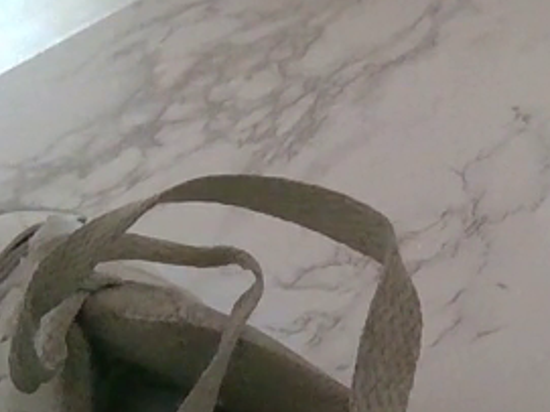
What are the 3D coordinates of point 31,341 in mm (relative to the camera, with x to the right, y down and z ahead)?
(-46, 26, 156)

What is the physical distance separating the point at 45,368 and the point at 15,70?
44.8 centimetres

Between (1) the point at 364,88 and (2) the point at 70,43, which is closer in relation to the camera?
(1) the point at 364,88

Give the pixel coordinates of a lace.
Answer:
[382, 333]

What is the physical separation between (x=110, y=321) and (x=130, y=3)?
0.493 metres

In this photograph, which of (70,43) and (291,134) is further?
(70,43)

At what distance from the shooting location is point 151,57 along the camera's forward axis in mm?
528

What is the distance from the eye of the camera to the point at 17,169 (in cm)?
45.0

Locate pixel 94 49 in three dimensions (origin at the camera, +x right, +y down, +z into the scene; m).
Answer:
(-0.118, -0.103, 0.561)

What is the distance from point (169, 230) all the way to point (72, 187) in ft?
0.264

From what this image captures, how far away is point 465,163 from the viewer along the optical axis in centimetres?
34.5

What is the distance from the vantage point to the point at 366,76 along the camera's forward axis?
0.434 meters

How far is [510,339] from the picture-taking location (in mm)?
257

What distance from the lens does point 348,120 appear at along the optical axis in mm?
402

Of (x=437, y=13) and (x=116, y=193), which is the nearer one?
(x=116, y=193)

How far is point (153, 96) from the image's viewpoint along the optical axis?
48.0 centimetres

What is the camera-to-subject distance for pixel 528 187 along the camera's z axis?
319 millimetres

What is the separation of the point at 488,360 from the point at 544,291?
0.121ft
